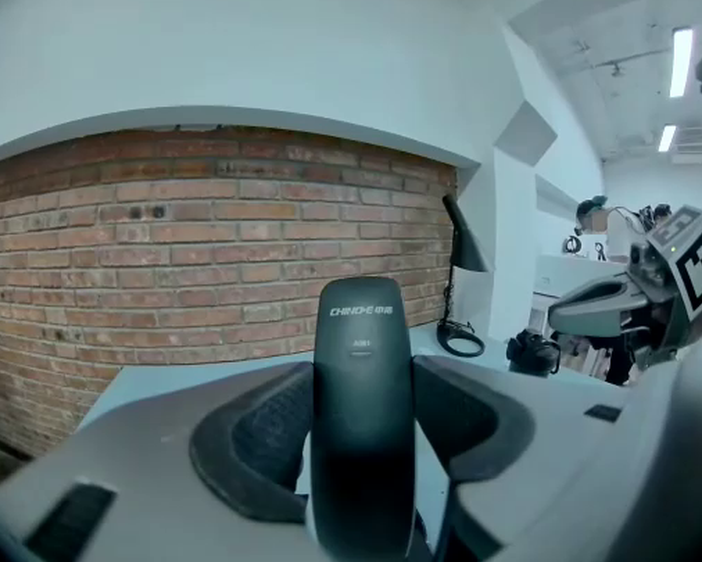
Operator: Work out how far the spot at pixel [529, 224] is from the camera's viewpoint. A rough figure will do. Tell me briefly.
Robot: Measured from the camera, the spot at pixel [529, 224] is 76 cm away.
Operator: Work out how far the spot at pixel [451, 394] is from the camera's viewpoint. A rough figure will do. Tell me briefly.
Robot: Measured from the camera, the spot at pixel [451, 394] is 7 cm away.
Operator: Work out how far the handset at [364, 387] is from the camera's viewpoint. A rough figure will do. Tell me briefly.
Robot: Measured from the camera, the handset at [364, 387] is 9 cm away.
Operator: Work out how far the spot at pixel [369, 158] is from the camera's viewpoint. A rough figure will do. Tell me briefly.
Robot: Measured from the camera, the spot at pixel [369, 158] is 62 cm away.
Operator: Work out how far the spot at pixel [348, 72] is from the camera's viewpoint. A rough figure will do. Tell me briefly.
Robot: Measured from the camera, the spot at pixel [348, 72] is 40 cm away.
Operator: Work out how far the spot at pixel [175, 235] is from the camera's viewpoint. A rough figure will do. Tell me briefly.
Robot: Measured from the camera, the spot at pixel [175, 235] is 46 cm away.
